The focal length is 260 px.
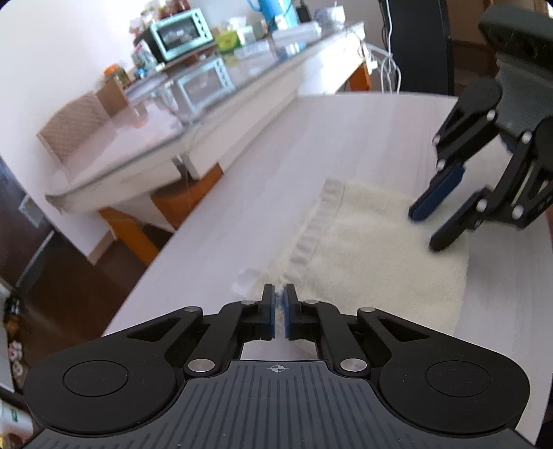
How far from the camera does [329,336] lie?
0.077 meters

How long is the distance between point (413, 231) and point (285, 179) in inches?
6.35

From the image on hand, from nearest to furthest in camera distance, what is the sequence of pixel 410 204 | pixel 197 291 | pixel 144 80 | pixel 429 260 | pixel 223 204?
pixel 429 260
pixel 410 204
pixel 197 291
pixel 223 204
pixel 144 80

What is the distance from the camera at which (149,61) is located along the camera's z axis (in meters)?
1.264

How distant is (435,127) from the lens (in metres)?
0.274

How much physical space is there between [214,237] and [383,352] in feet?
0.747

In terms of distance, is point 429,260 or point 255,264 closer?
point 429,260

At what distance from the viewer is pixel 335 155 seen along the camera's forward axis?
11.70 inches

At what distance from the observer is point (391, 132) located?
0.295m

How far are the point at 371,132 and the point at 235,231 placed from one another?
0.215 metres

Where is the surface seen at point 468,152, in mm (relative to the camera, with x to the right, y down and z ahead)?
(150, -58, 155)

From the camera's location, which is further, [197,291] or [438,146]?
[197,291]

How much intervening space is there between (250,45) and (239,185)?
43.5 centimetres

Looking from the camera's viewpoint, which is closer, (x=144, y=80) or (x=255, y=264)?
(x=255, y=264)

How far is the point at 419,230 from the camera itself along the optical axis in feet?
0.593

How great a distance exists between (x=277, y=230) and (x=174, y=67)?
1806 millimetres

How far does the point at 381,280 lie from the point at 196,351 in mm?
137

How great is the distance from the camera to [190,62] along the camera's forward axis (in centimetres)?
143.9

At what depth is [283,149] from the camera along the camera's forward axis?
1.128 ft

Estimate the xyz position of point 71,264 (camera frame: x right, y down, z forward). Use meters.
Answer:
(-1.704, 0.305, 1.614)

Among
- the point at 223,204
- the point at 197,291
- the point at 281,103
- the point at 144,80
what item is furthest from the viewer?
the point at 144,80

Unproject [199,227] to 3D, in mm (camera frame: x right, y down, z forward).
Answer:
(-89, 1, 290)

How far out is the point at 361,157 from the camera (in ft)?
0.917
